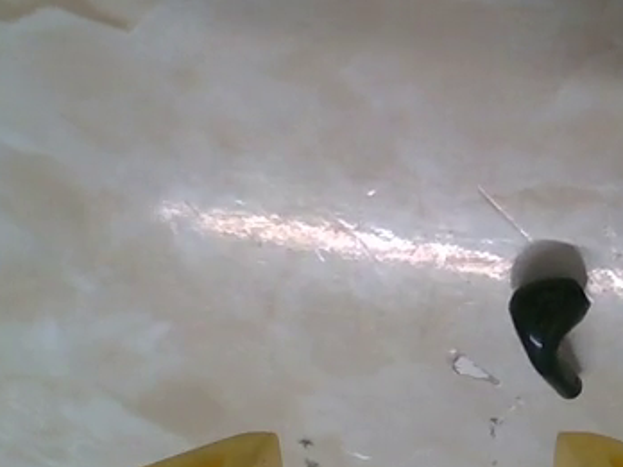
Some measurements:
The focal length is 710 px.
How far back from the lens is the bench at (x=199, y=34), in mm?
142 millimeters.

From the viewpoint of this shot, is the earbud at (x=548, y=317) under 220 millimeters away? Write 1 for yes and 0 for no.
1

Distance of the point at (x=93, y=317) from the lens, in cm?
18.7 centimeters.

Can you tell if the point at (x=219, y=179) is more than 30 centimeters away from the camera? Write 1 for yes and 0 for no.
0

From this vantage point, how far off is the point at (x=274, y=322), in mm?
172 millimeters.

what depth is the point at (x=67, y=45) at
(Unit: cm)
15.2 centimeters.

